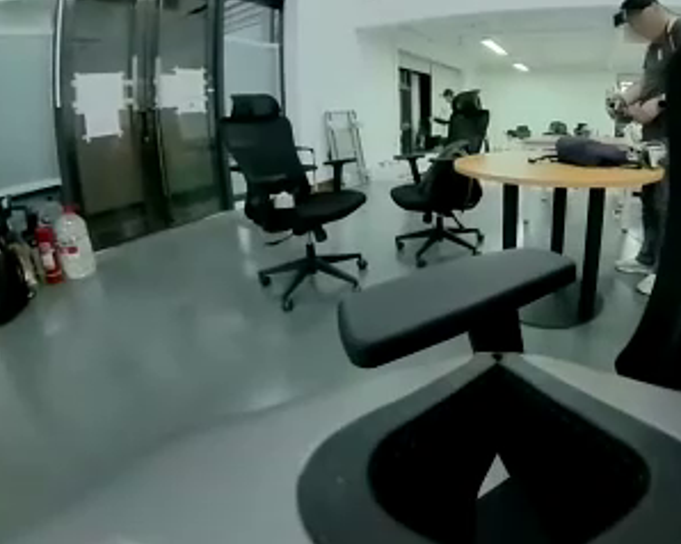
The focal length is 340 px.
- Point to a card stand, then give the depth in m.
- I can't tell, because I don't see any card stand.
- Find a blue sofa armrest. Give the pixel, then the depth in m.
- No blue sofa armrest in view, so I can't say.
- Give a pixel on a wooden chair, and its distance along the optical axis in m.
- I'd need a view that shows the wooden chair, and this one doesn't.
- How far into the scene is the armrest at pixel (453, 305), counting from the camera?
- 0.3 meters from the camera.
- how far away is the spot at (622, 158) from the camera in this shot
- Around 1.1 meters.
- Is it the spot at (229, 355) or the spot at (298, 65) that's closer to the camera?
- It's the spot at (229, 355).
